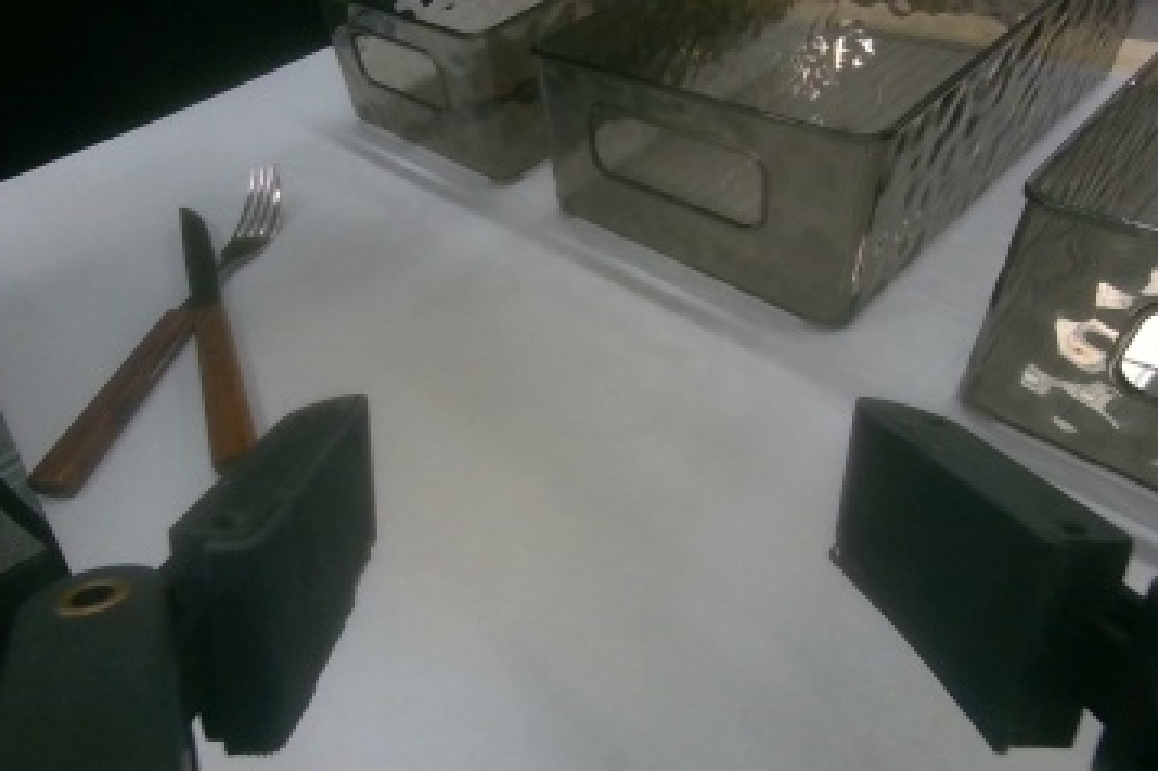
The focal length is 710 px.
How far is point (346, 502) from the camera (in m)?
0.086
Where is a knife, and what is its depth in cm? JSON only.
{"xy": [219, 365], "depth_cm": 28.2}
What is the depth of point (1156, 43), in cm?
36.9
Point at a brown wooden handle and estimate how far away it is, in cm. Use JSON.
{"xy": [63, 473], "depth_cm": 25.4}
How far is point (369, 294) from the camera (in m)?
0.314
